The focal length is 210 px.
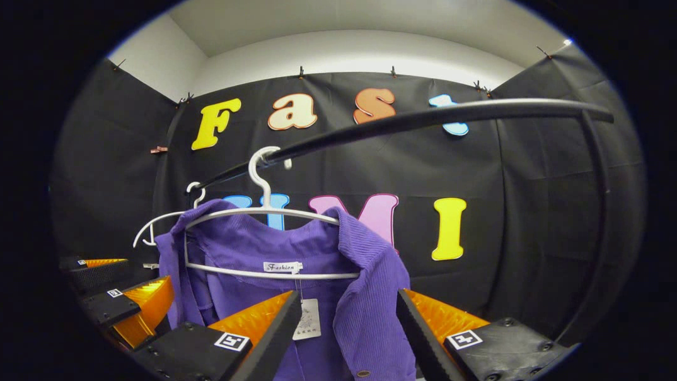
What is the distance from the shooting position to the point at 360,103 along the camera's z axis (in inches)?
33.82

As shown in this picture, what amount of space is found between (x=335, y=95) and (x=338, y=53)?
993 mm

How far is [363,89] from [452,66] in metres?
1.051

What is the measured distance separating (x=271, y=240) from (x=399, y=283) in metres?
0.197

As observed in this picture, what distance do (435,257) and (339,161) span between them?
0.606 m

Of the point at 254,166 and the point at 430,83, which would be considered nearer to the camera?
the point at 254,166

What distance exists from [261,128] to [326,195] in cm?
47.6

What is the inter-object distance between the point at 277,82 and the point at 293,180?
0.655 meters

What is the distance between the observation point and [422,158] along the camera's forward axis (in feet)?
2.629

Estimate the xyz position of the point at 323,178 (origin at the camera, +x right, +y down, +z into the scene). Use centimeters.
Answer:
(-6.2, -5.3, 80.3)

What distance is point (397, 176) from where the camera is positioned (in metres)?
0.792

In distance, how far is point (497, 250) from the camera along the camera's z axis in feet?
2.331

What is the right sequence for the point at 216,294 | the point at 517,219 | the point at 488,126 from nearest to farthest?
the point at 216,294 < the point at 517,219 < the point at 488,126

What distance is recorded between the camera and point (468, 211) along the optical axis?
0.752m

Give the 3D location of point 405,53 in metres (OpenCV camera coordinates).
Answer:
(0.548, -1.339, 1.275)

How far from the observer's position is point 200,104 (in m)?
0.891

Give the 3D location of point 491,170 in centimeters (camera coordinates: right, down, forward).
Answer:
(75.1, -12.4, 77.9)

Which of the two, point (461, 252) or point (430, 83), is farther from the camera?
point (430, 83)

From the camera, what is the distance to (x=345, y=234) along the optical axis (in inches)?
9.01

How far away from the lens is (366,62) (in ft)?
4.358

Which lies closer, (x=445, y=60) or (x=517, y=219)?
(x=517, y=219)

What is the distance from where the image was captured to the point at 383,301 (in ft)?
0.674

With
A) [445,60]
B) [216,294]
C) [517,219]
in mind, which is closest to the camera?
[216,294]
